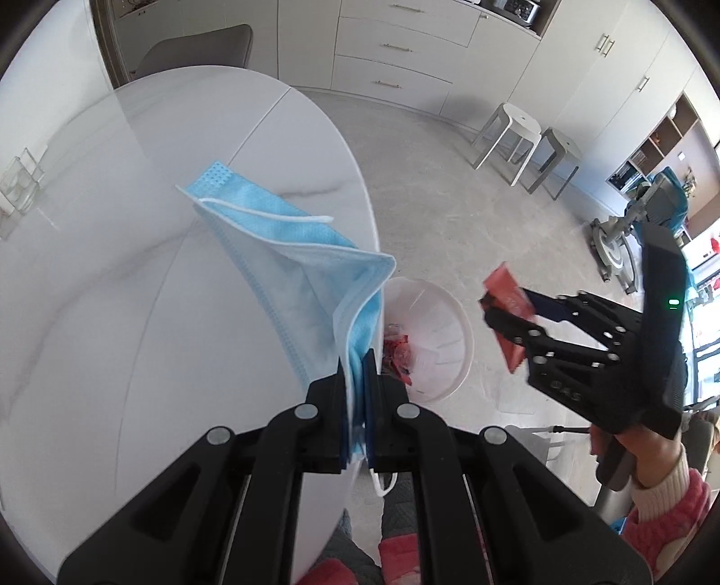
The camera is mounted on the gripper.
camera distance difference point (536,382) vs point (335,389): 3 centimeters.
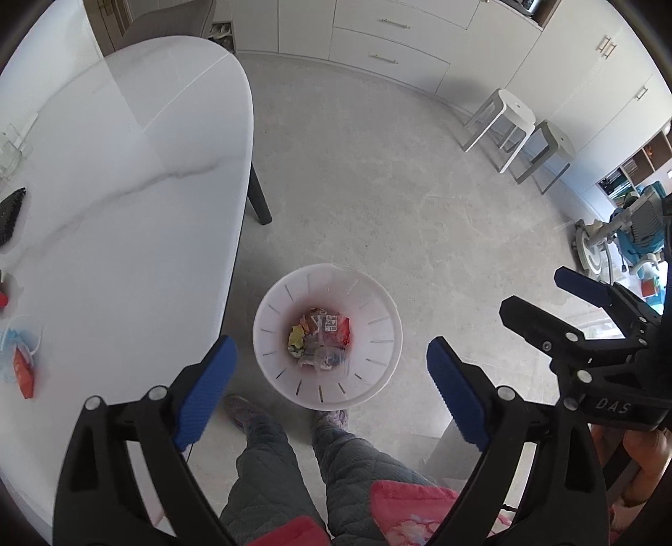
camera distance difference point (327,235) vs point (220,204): 82 centimeters.
